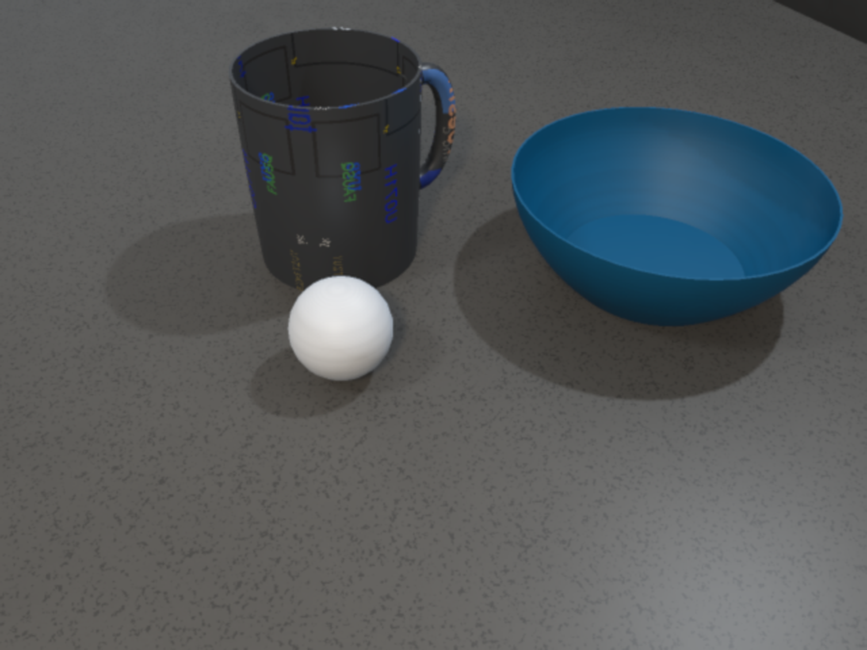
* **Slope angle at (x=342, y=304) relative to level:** 22°
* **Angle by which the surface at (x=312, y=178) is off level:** 89°
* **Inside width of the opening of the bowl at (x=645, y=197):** 0.14 m
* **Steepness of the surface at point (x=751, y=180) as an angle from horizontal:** 61°
